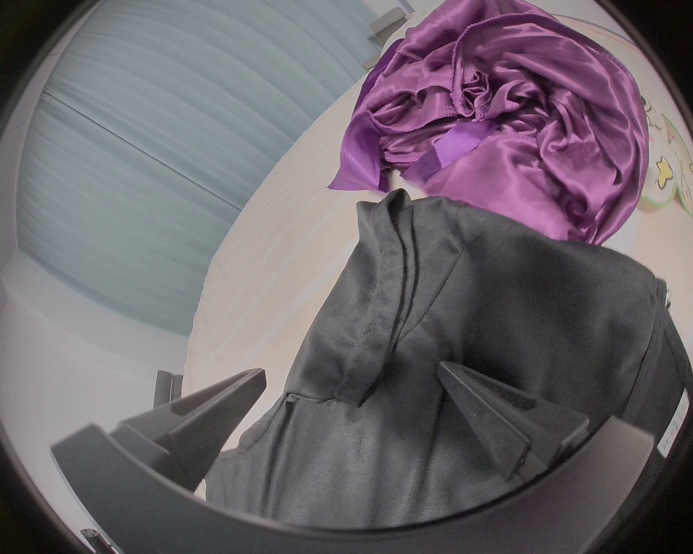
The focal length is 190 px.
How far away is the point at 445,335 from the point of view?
0.082 m

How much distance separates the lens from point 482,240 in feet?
0.256

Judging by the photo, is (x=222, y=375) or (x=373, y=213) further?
(x=222, y=375)

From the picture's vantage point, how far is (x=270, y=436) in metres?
0.127

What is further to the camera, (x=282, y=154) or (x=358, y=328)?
(x=282, y=154)

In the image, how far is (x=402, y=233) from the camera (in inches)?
4.12

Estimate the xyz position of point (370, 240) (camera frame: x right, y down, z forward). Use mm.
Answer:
(16, -24, 117)

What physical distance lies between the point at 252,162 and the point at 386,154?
1269 millimetres

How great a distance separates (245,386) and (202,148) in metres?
1.440

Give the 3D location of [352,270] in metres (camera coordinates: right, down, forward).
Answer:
(0.005, -0.005, 0.126)

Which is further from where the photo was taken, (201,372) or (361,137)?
(201,372)

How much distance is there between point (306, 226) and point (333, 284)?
125 millimetres

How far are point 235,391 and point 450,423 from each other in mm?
96

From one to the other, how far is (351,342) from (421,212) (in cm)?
8.7

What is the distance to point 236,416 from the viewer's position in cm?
6.0

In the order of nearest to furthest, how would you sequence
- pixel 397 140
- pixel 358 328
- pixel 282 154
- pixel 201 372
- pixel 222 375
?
pixel 358 328, pixel 397 140, pixel 222 375, pixel 201 372, pixel 282 154

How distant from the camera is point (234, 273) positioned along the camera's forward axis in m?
0.439

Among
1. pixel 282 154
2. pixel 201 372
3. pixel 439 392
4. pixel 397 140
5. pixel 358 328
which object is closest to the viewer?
pixel 439 392

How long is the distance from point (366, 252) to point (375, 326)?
50 mm

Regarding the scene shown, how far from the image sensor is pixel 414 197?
0.142 meters

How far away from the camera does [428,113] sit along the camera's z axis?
0.313ft

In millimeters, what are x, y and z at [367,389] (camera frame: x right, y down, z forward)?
(12, 61, 93)

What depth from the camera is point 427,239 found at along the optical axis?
9.9cm
